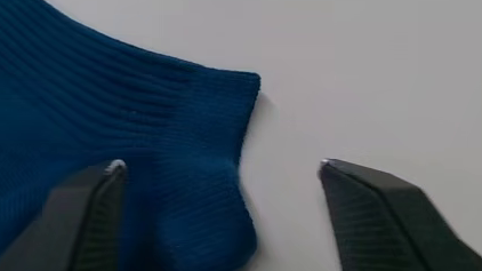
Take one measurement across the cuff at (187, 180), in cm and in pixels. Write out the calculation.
Real size ≈ 2.3 cm
Edge pixels: (157, 180), (239, 182)
Size in the image = √((239 − 157)² + (182 − 180)²) = 82 px
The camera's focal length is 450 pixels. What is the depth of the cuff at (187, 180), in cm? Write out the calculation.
Distance = focal length × real size / size in the image = 450 × 2.3 / 82 = 12.6 cm
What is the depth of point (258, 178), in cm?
11.5
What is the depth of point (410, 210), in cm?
7.1
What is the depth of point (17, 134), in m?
0.132
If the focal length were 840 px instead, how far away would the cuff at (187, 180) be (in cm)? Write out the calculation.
Distance = focal length × real size / size in the image = 840 × 2.3 / 82 = 23.6 cm
